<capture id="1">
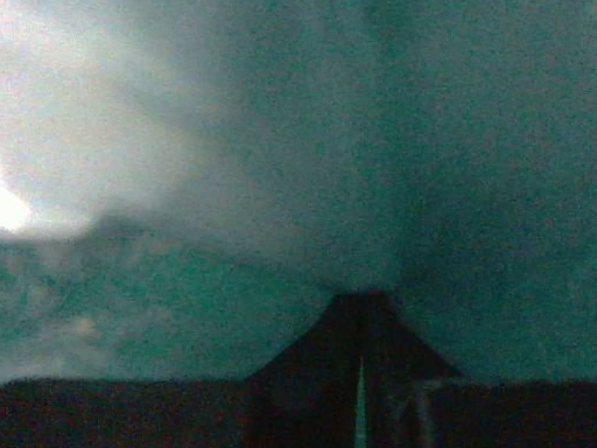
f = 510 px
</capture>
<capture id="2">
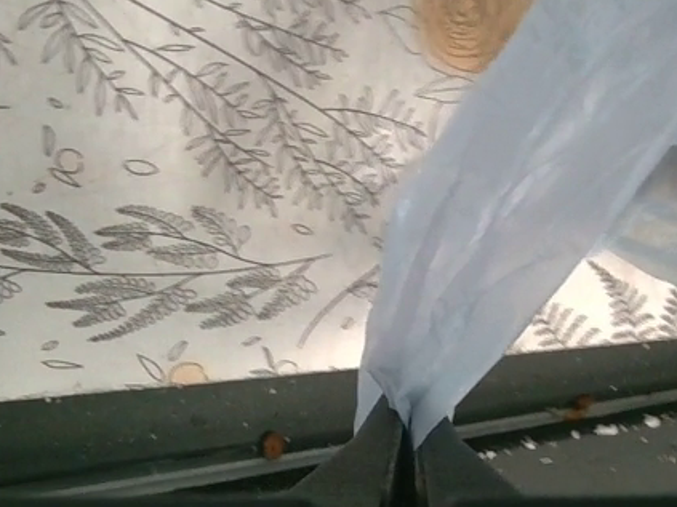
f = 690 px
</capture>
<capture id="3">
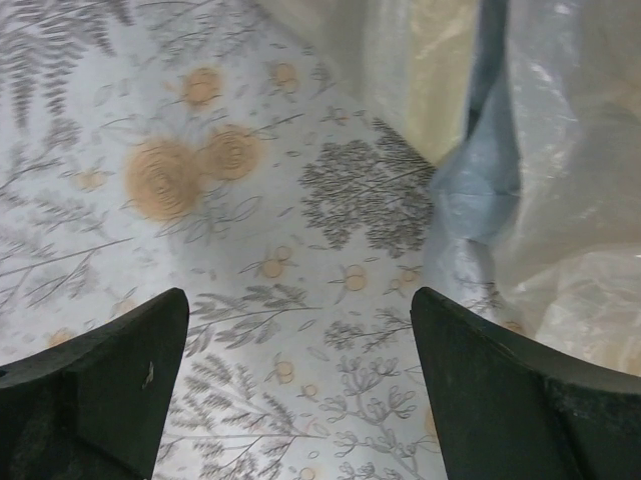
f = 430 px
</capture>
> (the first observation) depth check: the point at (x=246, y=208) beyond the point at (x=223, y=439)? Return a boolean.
true
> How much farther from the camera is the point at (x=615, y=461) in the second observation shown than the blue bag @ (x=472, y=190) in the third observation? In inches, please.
2.9 inches
